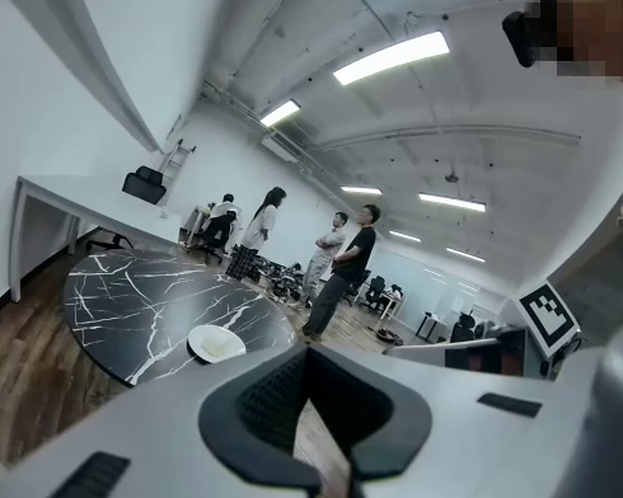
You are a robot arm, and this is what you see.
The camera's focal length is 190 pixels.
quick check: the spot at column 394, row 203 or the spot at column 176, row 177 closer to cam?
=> The spot at column 176, row 177 is closest.
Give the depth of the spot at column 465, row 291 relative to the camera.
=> Around 17 ft.
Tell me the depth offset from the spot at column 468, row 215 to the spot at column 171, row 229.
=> My estimate is -10 ft.
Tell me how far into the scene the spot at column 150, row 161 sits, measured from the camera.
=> About 9 ft.
